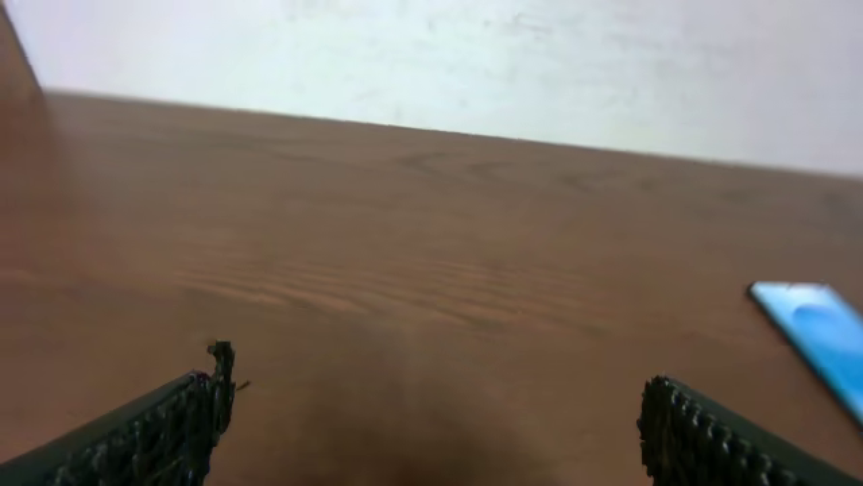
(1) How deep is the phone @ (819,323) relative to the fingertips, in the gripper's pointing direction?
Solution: I'd say 0.210 metres.
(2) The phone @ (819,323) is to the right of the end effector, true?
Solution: yes
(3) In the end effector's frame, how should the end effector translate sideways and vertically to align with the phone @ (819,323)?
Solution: You'd move 0.305 metres right and 0.136 metres down.
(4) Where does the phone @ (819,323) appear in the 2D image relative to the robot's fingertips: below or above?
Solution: The phone @ (819,323) appears above the robot's fingertips in the 2D image.
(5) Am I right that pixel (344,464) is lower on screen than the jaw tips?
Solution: Yes.
